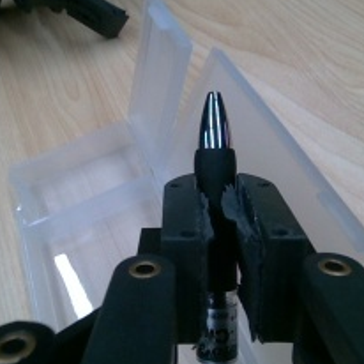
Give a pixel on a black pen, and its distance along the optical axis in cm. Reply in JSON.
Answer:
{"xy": [214, 140], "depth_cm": 10.0}

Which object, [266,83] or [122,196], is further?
[266,83]

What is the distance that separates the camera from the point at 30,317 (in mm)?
182

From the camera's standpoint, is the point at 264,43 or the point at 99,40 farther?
the point at 99,40

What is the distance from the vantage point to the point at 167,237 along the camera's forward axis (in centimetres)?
7.4

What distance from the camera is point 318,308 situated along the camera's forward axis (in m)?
0.06

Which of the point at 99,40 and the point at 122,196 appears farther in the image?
the point at 99,40

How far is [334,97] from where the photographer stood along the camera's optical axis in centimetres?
22.6

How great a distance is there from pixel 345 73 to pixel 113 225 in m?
0.17

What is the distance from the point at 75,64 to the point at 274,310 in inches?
9.89

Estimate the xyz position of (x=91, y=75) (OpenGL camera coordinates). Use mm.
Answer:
(-64, 75, -270)

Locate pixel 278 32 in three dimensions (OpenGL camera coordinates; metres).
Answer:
(0.067, 0.104, -0.265)

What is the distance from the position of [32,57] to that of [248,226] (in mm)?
264

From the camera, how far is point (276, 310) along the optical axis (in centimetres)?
7.5

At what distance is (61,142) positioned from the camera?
239 millimetres

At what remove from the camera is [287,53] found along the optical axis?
25.2 cm

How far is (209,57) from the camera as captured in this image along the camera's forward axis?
10.29 inches
